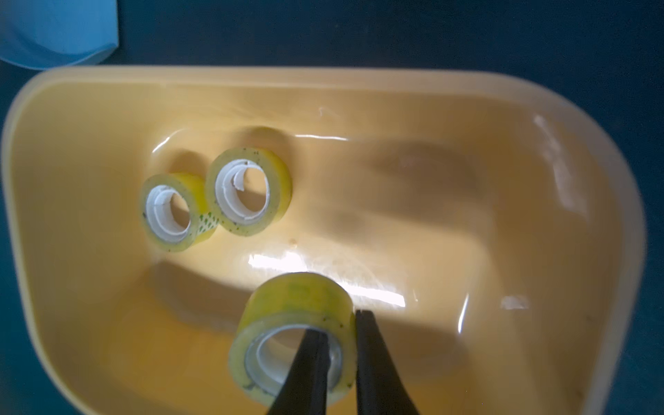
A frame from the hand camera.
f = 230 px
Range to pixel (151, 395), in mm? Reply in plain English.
The camera is separated from pixel (151, 395) by 121 mm.
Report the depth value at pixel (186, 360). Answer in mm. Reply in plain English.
The distance between the lens and pixel (186, 360) is 139 mm.
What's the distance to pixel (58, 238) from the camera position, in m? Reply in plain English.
Relative to the camera, pixel (58, 238) sits at a depth of 0.123 m.
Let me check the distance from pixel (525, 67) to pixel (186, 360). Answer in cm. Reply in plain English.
The real-world distance between pixel (525, 67) and pixel (186, 360) is approximately 23.7 cm.
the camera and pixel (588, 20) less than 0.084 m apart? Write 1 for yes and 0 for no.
0
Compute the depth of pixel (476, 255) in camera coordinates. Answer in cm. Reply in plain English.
The distance from the camera to pixel (476, 255) is 12.7 cm.
